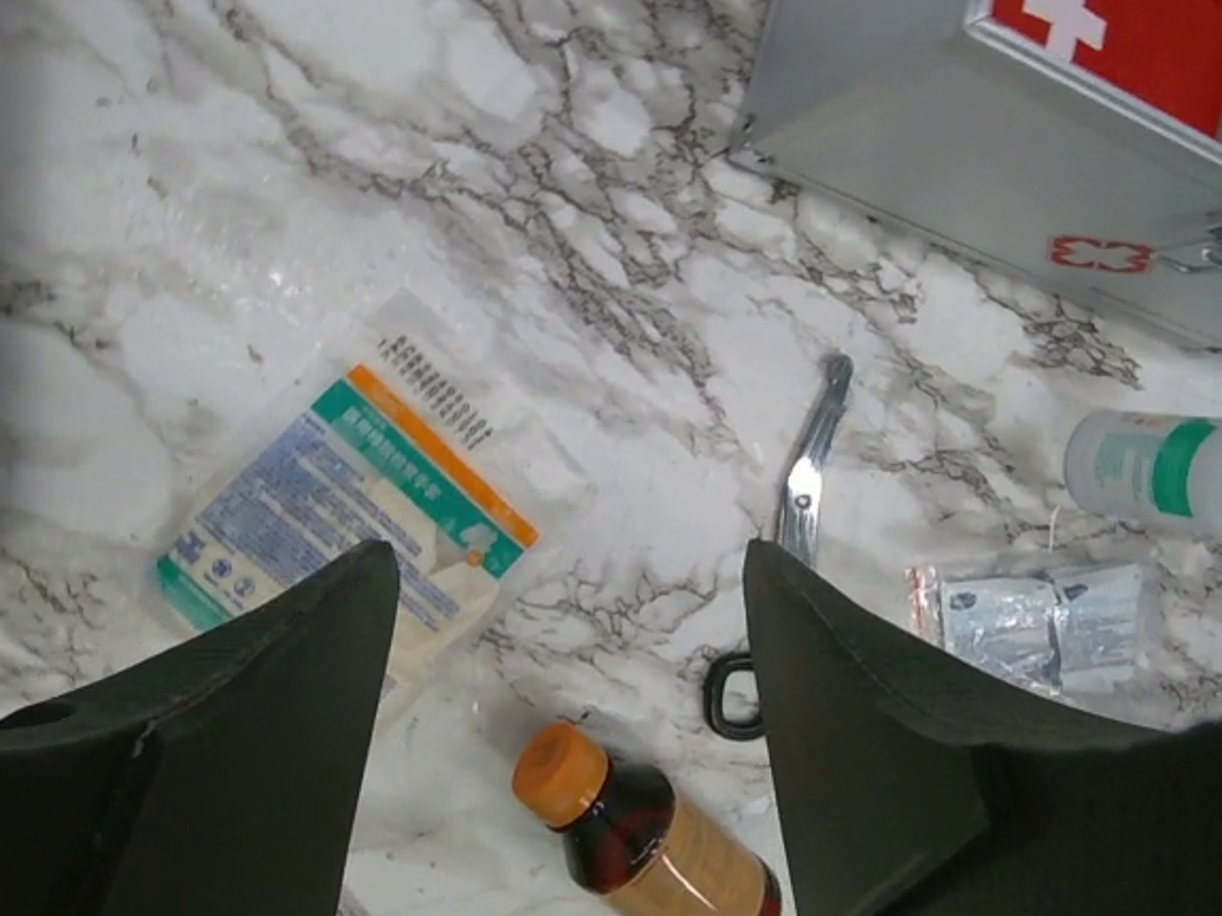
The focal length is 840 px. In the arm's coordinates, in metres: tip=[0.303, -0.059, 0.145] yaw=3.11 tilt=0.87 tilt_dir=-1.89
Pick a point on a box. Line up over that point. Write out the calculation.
Box: at (1053, 103)
Where the gripper would land: (457, 491)
Gap right in the image ≈ 0.126 m
Gap up in the image ≈ 0.101 m
Image right, in the arm's axes = (cos(yaw), sin(yaw)) = (cos(3.11), sin(3.11)) = (-1.000, 0.032)
Image up, in the arm's axes = (-sin(yaw), cos(yaw)) = (-0.032, -1.000)
Move = gap right × image right + gap up × image up = 0.126 × (-1.000, 0.032) + 0.101 × (-0.032, -1.000) = (-0.129, -0.097) m
Target = tip + move = (0.303, -0.059) + (-0.129, -0.097) = (0.174, -0.156) m
Length of the move = √((-0.129)² + (-0.097)²) = 0.161 m
Lined up to begin with (within 0.02 m)? 0.161 ≥ 0.02, so no
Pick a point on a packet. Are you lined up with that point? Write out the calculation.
Packet: at (415, 451)
Where the gripper would land: (457, 491)
Gap right in the image ≈ -0.013 m
Gap up in the image ≈ 0.014 m
Image right, in the arm's axes = (cos(yaw), sin(yaw)) = (cos(3.11), sin(3.11)) = (-1.000, 0.032)
Image up, in the arm's axes = (-sin(yaw), cos(yaw)) = (-0.032, -1.000)
Move = gap right × image right + gap up × image up = -0.013 × (-1.000, 0.032) + 0.014 × (-0.032, -1.000) = (0.013, -0.014) m
Target = tip + move = (0.303, -0.059) + (0.013, -0.014) = (0.316, -0.073) m
Length of the move = √(0.013² + (-0.014)²) = 0.019 m
Lined up (within 0.02 m)? 0.019 < 0.02, so yes
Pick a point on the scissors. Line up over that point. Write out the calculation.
Scissors: at (802, 494)
Where the gripper would land: (457, 491)
Gap right in the image ≈ 0.128 m
Gap up in the image ≈ -0.005 m
Image right, in the arm's axes = (cos(yaw), sin(yaw)) = (cos(3.11), sin(3.11)) = (-1.000, 0.032)
Image up, in the arm's axes = (-sin(yaw), cos(yaw)) = (-0.032, -1.000)
Move = gap right × image right + gap up × image up = 0.128 × (-1.000, 0.032) + (-0.005) × (-0.032, -1.000) = (-0.128, 0.009) m
Target = tip + move = (0.303, -0.059) + (-0.128, 0.009) = (0.175, -0.050) m
Length of the move = √((-0.128)² + 0.009²) = 0.128 m
Lined up to begin with (within 0.02 m)? 0.128 ≥ 0.02, so no
